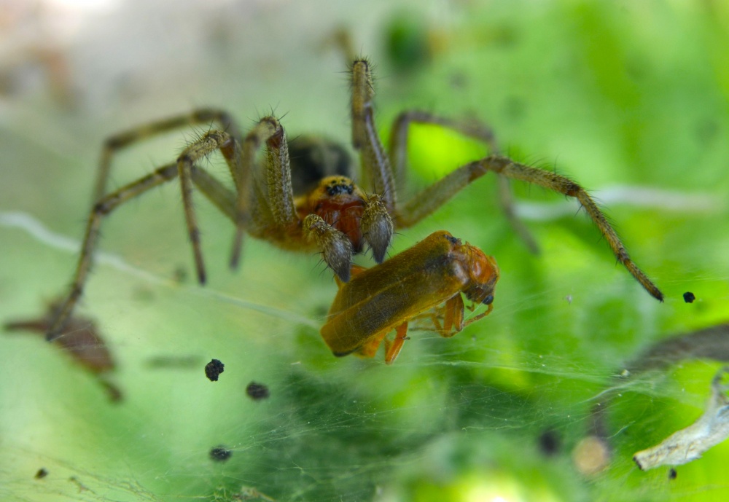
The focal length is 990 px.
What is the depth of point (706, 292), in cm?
5.2
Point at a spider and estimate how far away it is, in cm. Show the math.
Position in the image: (327, 197)
Edges: (95, 193), (577, 184)
Apparent span = sqrt((577 - 95)^2 + (193 - 184)^2) = 482 px
Physical span: about 2.8 cm
Distance from the camera = focal length * physical span / apparent span = 990 * 2.8 / 482 = 5.8 cm
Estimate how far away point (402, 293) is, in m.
0.047
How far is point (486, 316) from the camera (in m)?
0.052
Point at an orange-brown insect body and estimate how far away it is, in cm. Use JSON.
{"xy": [409, 295], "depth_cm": 4.7}
